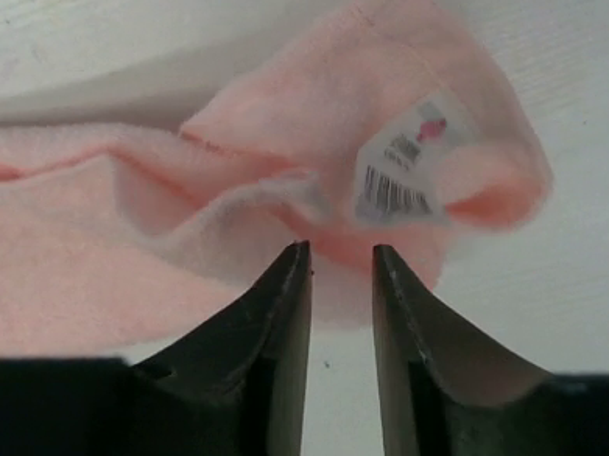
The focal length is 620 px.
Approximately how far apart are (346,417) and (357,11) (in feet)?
0.721

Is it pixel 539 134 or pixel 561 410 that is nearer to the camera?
pixel 561 410

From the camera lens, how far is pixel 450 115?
23.1 centimetres

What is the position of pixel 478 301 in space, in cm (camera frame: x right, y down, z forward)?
(8.5, 3.6, 29.8)

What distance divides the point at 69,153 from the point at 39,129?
0.058 feet

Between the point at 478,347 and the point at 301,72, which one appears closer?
the point at 478,347

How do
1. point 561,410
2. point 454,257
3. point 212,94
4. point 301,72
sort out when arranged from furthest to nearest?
point 454,257
point 212,94
point 301,72
point 561,410

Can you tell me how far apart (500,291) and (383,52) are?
0.442ft

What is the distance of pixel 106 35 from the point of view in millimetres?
253

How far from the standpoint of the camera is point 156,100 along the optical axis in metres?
0.265

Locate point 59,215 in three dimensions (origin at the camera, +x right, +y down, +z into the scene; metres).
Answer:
(-0.110, -0.006, 0.285)

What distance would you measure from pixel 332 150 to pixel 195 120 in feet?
0.192

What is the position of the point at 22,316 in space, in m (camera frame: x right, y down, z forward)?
(-0.142, 0.044, 0.321)

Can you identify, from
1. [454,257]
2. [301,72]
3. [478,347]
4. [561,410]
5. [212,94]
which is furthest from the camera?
[454,257]

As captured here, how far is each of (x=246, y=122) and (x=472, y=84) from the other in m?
0.091

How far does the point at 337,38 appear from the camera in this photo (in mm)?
230

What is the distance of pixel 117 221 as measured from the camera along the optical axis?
27.5 centimetres

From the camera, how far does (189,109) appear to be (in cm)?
26.6

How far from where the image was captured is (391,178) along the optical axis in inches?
9.03

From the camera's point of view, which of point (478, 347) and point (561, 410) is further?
point (478, 347)

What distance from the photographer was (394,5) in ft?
0.732

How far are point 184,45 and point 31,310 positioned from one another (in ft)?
0.522

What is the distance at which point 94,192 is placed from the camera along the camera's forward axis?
0.895 feet
